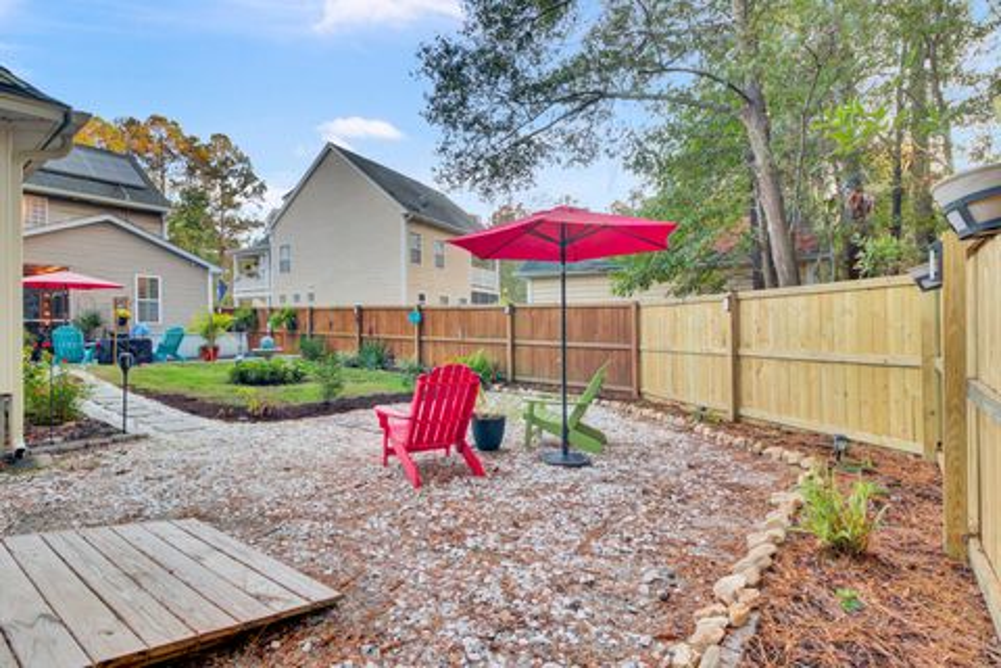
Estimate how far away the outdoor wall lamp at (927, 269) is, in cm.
330.3
